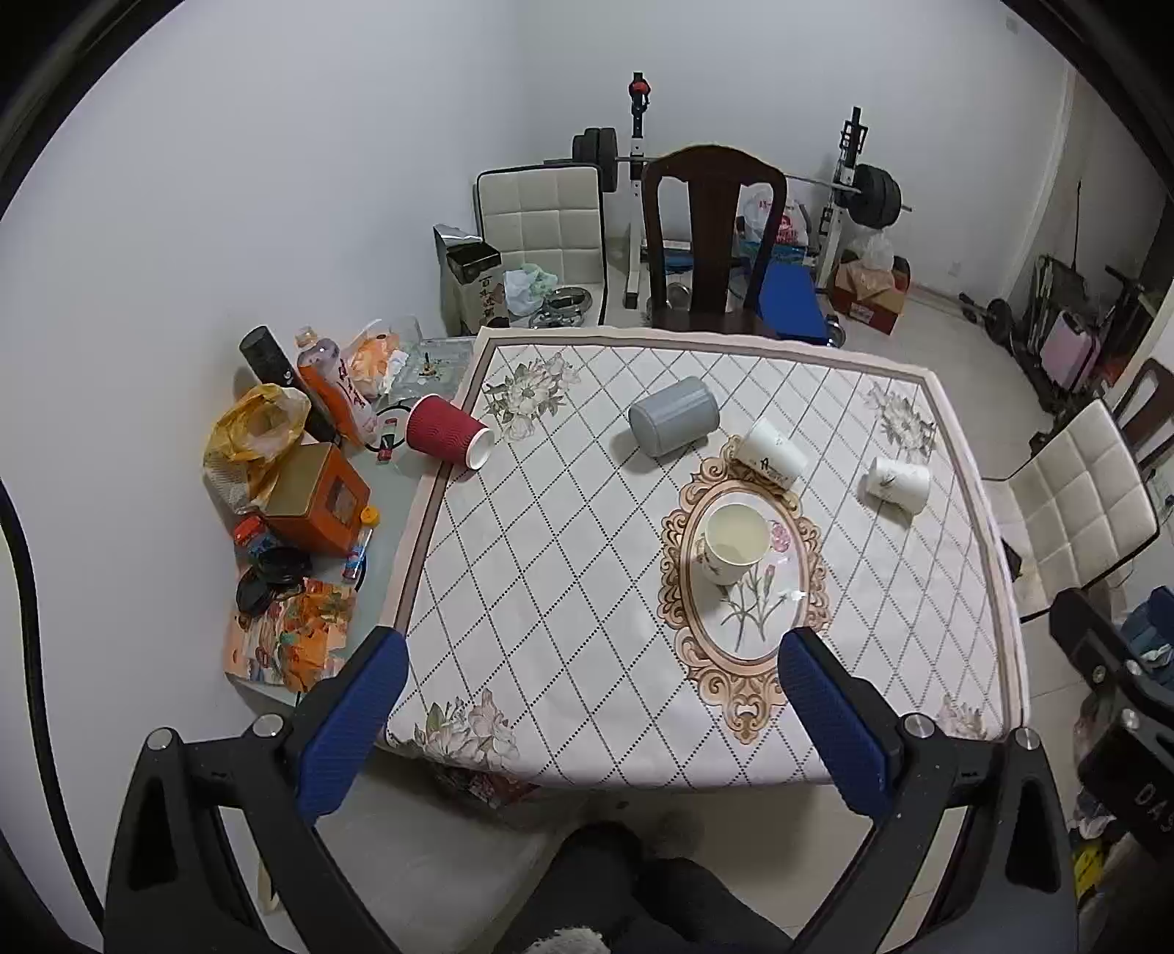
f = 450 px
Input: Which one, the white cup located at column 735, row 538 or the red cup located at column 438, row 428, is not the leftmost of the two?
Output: the white cup
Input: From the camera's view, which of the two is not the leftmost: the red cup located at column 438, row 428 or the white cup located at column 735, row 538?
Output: the white cup
